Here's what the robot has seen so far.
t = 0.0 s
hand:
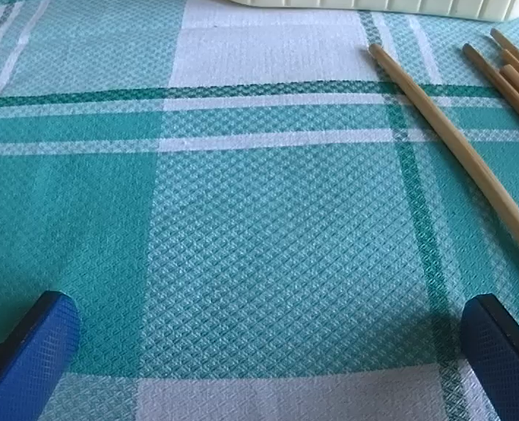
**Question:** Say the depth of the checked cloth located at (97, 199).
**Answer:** around 0.133 m

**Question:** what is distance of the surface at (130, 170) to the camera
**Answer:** around 0.138 m

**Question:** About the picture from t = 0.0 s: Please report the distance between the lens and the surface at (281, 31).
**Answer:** around 0.173 m

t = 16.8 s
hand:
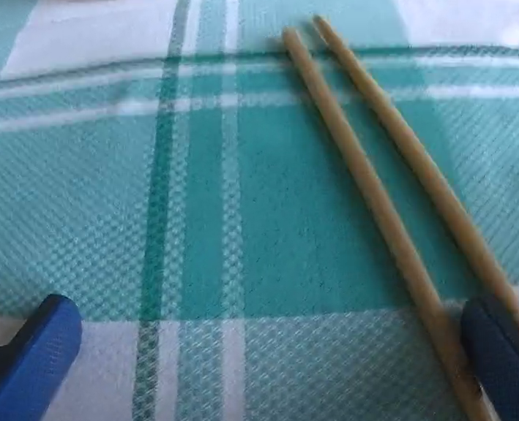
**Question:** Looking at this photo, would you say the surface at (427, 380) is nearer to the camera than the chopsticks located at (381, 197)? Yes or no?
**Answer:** yes

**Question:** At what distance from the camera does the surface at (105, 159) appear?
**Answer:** around 0.142 m

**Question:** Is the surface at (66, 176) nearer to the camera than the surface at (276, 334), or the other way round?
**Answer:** the surface at (276, 334)

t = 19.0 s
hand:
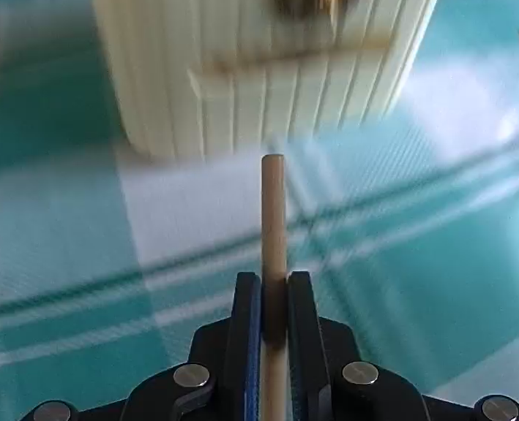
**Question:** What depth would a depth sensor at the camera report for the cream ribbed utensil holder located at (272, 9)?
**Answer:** around 0.162 m

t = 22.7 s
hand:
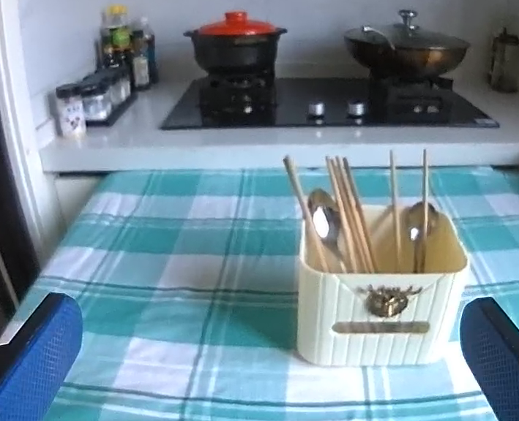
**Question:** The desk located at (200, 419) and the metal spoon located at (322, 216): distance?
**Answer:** around 0.249 m

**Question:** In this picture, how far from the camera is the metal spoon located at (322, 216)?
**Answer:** around 0.490 m

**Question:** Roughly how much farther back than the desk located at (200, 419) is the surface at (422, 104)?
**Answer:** around 0.613 m

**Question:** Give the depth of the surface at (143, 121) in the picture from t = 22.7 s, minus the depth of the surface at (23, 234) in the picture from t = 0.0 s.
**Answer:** 0.877 m

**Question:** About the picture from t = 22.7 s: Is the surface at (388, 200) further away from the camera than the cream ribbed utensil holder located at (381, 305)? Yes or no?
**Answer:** yes

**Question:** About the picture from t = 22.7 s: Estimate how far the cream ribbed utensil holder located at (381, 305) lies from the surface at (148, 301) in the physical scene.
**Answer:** around 0.296 m

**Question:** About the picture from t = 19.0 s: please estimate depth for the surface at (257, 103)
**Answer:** around 0.209 m

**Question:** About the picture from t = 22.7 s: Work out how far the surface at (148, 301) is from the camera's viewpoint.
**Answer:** around 0.557 m

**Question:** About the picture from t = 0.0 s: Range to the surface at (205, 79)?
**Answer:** around 0.159 m

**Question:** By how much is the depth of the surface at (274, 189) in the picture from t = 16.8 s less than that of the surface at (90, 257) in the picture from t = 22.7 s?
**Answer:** 0.504 m

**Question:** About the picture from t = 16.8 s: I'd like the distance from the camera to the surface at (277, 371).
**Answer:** around 0.108 m

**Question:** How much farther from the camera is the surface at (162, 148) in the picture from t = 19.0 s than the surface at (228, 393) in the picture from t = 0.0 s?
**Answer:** 0.115 m

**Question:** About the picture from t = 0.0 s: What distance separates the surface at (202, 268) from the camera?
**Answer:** around 0.122 m

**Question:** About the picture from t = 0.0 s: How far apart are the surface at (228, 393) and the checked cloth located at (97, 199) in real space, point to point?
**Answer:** around 0.070 m

